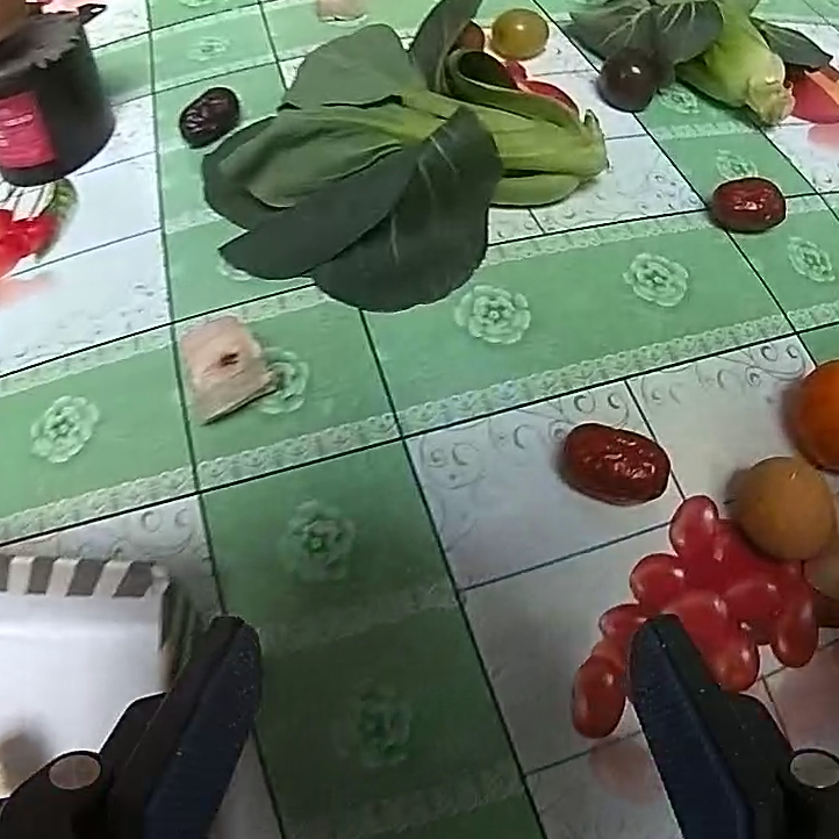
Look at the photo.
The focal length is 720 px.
Does the wrinkled dark-red date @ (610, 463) measure less than 40 millimeters in width? (Y/N) Y
Getting the wrinkled dark-red date to the tan round fruit @ (779, 500) means moving it which way on screen, right or left? right
